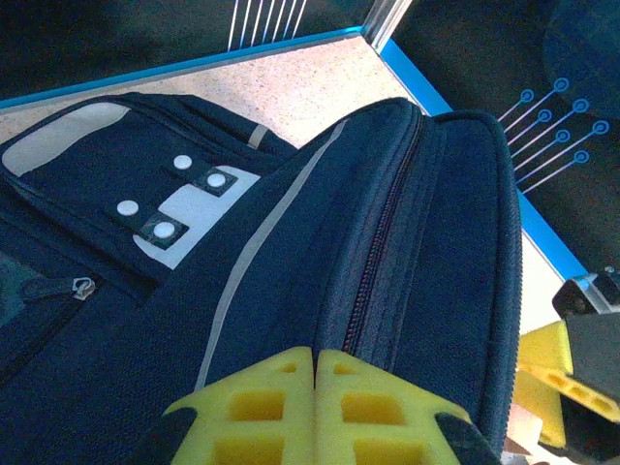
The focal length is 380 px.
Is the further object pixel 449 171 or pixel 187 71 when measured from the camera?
pixel 187 71

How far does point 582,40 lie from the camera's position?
45.6cm

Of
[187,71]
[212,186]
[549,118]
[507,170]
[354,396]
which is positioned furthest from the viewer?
[549,118]

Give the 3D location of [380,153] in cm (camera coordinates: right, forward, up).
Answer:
(2.5, 13.6, 2.8)

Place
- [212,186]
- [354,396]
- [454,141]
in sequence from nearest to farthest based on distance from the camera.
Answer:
1. [354,396]
2. [454,141]
3. [212,186]

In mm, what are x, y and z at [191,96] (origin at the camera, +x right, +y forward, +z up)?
(-112, 353, 128)

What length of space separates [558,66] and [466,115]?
448 mm

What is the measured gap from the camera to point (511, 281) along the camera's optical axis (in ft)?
0.348

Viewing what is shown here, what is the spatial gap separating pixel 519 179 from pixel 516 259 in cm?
55.0

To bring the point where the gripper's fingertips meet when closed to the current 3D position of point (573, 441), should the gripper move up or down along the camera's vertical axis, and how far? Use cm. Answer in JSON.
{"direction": "down", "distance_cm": 11.0}

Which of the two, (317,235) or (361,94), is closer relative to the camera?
(317,235)

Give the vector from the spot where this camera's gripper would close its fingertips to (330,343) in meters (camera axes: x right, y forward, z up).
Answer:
(0.004, 0.002, 0.006)

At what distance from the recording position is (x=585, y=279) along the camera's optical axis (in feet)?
0.969

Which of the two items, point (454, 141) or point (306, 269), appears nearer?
point (306, 269)

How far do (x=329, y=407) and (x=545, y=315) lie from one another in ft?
1.703

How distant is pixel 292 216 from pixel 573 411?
10.49 inches

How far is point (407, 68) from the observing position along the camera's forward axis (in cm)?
62.6

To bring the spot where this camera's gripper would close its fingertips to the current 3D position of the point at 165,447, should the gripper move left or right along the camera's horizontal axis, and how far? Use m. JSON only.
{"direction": "left", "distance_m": 0.022}

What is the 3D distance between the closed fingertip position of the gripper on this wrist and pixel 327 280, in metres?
0.025

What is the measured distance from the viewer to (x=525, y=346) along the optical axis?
23.8 centimetres

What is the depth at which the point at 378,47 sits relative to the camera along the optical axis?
0.633 meters

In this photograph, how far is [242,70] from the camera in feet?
1.573

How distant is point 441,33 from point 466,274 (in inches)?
23.27

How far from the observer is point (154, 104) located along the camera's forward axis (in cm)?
33.3

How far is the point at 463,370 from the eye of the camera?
0.322ft

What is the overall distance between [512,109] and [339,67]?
0.859 feet

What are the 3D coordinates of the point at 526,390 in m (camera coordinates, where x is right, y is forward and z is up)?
(0.161, 0.278, -0.118)
